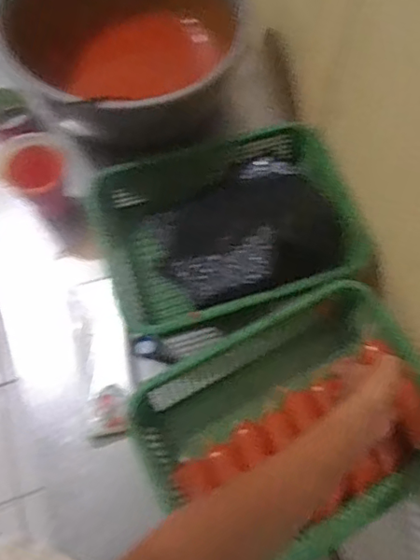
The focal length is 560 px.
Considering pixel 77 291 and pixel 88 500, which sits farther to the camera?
pixel 77 291

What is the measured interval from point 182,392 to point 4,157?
395 mm

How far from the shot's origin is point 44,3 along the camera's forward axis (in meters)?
0.884

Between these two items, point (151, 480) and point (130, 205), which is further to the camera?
point (130, 205)

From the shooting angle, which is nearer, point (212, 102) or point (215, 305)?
point (215, 305)

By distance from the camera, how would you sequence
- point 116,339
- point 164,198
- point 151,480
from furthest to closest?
point 164,198 > point 116,339 > point 151,480

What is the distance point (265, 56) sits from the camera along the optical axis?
3.086 feet

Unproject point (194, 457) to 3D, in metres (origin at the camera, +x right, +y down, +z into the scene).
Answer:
(-0.017, 0.218, 0.696)

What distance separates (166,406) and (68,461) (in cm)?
13.7

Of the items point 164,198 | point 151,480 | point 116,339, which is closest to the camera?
point 151,480

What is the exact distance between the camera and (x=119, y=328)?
76.6cm

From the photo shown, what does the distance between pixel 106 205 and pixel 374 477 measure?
20.06 inches

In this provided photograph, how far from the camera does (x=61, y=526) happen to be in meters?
0.705

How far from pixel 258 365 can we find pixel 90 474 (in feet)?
0.829

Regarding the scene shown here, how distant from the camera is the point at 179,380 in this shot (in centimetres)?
71.4

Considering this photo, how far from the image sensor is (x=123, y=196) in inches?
32.52

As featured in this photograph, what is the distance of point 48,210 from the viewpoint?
0.834 meters

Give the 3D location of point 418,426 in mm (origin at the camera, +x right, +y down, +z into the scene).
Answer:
(256, 179, 668)

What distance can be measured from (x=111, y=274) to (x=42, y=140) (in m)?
0.206

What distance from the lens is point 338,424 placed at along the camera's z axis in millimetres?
510

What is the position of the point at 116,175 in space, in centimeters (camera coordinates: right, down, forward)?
(-13.3, -15.1, 80.8)

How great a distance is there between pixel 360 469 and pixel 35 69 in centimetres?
78.4

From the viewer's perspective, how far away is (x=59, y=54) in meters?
0.947
